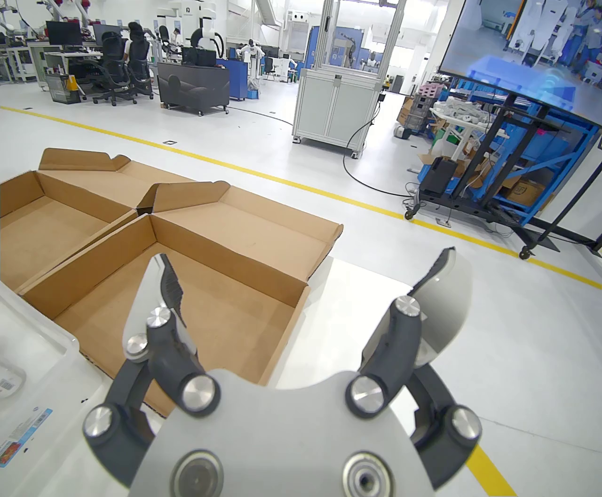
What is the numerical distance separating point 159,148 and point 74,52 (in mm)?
2334

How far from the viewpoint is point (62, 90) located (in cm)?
285.6

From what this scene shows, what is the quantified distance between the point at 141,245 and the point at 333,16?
3.080 metres

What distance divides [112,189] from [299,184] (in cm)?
168.1

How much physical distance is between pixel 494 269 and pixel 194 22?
172.75 inches

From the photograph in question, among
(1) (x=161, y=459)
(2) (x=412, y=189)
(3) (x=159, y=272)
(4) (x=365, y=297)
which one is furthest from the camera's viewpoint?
(2) (x=412, y=189)

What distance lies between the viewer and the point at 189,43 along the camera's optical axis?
292.9cm

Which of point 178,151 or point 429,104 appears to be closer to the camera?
point 178,151

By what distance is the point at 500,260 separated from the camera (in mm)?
1634

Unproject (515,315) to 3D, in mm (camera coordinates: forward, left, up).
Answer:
(1223, -1325, -448)

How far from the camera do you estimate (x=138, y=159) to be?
1.932m

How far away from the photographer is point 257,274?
0.380 metres

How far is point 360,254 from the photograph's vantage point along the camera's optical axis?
1.439 m

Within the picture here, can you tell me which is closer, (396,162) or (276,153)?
(276,153)

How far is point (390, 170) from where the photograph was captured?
2703mm

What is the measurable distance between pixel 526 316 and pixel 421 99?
141.50 inches

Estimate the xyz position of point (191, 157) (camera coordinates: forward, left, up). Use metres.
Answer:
(2.121, 0.961, 0.782)

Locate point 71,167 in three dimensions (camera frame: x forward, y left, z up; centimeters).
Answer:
(53.9, 55.6, 18.2)

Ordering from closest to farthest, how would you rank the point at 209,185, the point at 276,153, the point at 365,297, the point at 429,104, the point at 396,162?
the point at 365,297 → the point at 209,185 → the point at 276,153 → the point at 396,162 → the point at 429,104

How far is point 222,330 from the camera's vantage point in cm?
33.6

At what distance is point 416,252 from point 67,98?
476.0 centimetres

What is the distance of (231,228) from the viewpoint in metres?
0.454
